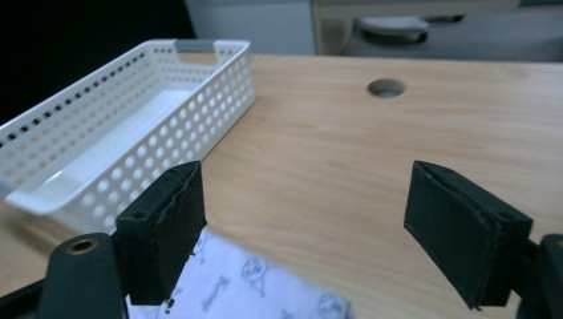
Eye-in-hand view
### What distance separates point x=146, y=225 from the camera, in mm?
around 64 mm

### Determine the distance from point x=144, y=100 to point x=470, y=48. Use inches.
around 66.5 in

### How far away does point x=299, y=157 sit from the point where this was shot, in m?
around 0.320 m

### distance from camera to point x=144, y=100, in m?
around 0.472 m

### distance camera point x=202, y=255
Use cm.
around 22.5 cm

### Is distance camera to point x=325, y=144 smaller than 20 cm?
nope

